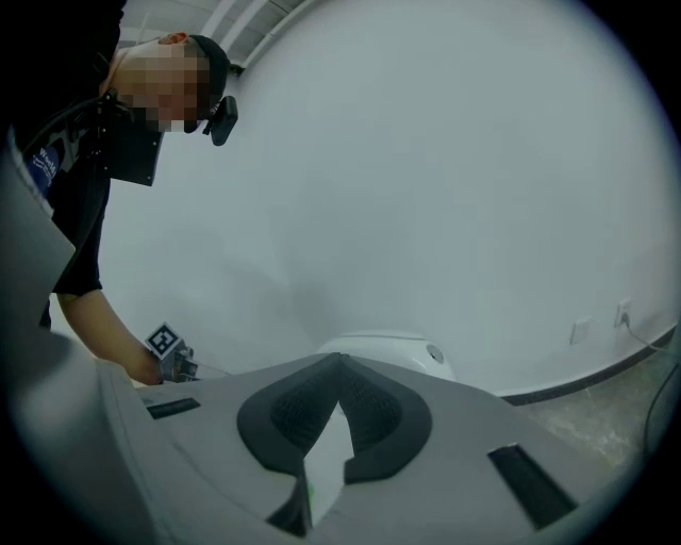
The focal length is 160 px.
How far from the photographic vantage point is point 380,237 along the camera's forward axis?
75.8 centimetres

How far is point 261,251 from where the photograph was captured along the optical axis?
0.984 metres

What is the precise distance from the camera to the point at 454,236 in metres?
0.582

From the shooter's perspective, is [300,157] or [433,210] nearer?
[433,210]

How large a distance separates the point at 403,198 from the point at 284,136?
0.898 metres

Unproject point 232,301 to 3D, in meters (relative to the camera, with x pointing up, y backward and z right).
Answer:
(-0.198, -0.912, -0.696)

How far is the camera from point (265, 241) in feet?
3.240

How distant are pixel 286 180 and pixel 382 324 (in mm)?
1034

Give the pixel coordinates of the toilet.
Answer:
(388,346)

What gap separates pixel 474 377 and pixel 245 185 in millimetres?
1807

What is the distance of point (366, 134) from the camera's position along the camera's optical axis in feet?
2.223

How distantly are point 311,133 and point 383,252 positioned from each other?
86.9 cm

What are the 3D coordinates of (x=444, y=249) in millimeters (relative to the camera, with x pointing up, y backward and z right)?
(92, -616, 443)

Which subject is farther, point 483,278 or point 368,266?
point 368,266

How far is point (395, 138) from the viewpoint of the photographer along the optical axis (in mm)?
616

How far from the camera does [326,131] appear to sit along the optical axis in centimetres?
77.9

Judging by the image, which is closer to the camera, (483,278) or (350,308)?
(483,278)

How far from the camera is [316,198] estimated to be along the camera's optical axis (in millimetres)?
881
